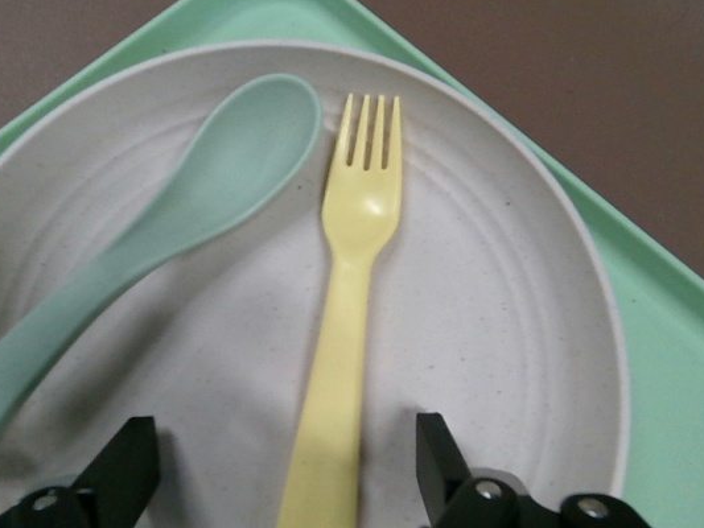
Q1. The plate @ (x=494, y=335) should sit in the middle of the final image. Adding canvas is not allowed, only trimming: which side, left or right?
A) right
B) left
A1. B

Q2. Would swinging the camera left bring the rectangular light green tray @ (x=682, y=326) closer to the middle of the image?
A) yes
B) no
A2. B

